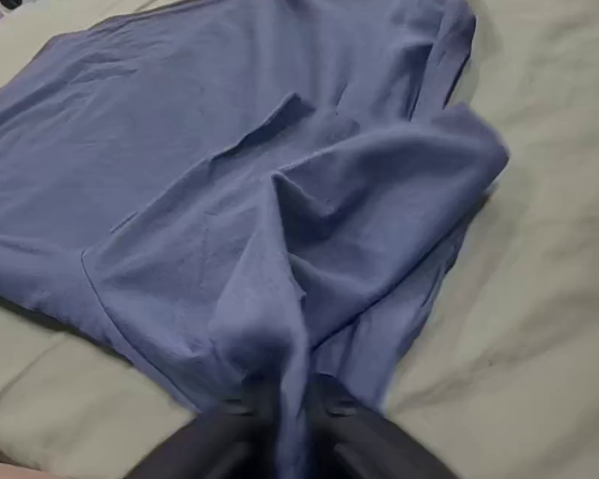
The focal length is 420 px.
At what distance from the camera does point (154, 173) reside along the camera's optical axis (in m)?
0.258

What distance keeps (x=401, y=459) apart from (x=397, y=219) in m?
0.106

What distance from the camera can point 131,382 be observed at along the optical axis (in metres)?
0.169

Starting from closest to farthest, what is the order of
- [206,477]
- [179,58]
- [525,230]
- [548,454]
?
[206,477] → [548,454] → [525,230] → [179,58]

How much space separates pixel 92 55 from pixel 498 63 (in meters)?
0.446

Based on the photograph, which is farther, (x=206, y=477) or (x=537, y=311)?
(x=537, y=311)

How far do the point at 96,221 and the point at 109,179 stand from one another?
4.1 centimetres

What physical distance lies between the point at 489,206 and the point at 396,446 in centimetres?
14.7

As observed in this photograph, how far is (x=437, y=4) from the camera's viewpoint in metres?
0.277

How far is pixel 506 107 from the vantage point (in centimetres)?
23.0

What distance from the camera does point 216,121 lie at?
0.277m

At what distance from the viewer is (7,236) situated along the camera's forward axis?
24.4 centimetres

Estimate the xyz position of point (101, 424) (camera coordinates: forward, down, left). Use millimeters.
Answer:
(158, 81, 84)

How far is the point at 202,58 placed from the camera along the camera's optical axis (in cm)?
35.1

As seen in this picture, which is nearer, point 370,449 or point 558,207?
point 370,449

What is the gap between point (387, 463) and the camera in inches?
2.80

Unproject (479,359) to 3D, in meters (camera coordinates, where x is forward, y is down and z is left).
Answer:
(0.148, 0.047, -0.068)

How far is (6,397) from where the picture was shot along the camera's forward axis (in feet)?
0.575

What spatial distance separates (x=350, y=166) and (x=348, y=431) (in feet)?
0.349

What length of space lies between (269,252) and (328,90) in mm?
146

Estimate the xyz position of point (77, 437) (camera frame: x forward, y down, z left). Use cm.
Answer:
(15.5, 8.8, 9.5)

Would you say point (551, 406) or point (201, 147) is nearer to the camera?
point (551, 406)

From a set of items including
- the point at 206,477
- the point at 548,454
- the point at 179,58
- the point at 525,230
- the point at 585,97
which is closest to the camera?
the point at 206,477
